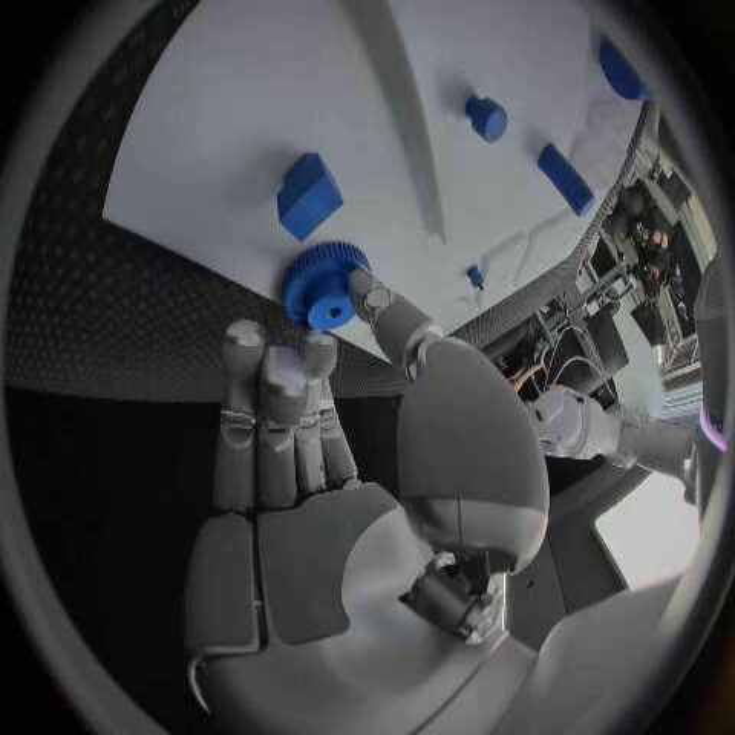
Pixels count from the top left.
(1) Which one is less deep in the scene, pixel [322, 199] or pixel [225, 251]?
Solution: I'd say pixel [322, 199].
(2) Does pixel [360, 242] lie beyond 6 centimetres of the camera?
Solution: Yes
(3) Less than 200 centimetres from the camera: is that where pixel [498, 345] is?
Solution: Yes
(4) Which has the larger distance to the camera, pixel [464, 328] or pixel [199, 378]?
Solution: Pixel [464, 328] sits farther back.
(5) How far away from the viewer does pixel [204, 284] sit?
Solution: Depth: 9.7 centimetres.
